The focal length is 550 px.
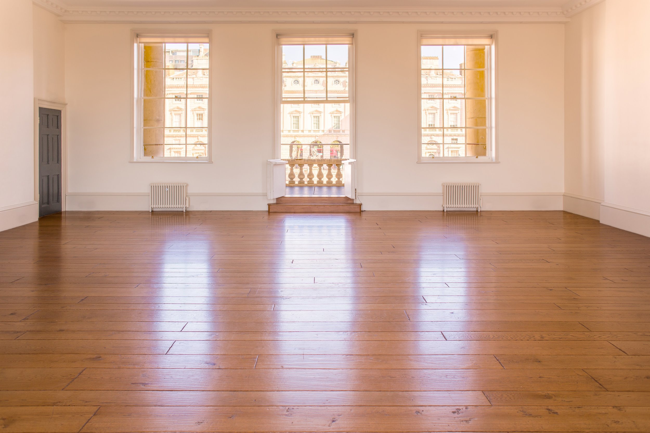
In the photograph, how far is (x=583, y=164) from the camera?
9.23m

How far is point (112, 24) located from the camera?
32.4 ft

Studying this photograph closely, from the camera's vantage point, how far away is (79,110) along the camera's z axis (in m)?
10.0

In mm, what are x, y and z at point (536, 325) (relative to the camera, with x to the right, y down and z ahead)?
(1328, 684, 3451)

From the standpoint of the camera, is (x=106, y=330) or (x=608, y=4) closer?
(x=106, y=330)

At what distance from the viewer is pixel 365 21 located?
9.85 meters

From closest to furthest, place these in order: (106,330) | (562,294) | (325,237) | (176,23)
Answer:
(106,330) → (562,294) → (325,237) → (176,23)

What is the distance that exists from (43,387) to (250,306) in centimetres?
158

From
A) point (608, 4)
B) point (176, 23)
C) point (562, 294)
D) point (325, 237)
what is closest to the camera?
point (562, 294)

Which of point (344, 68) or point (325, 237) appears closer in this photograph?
point (325, 237)

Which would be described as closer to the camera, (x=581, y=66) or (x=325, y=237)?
(x=325, y=237)

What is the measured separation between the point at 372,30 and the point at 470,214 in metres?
3.74

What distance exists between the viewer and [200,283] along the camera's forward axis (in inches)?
180

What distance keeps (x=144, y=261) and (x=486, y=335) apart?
3545 mm

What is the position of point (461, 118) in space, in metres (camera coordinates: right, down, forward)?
(2.56, -1.84, 10.32)

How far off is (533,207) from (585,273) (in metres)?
5.45

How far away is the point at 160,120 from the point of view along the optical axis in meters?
10.3

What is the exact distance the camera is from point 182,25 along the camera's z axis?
390 inches

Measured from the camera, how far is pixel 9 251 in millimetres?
6020

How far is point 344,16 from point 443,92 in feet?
7.51

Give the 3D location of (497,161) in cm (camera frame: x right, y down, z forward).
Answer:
(317, -101, 1010)

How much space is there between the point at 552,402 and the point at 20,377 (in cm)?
245

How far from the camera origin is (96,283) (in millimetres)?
4574
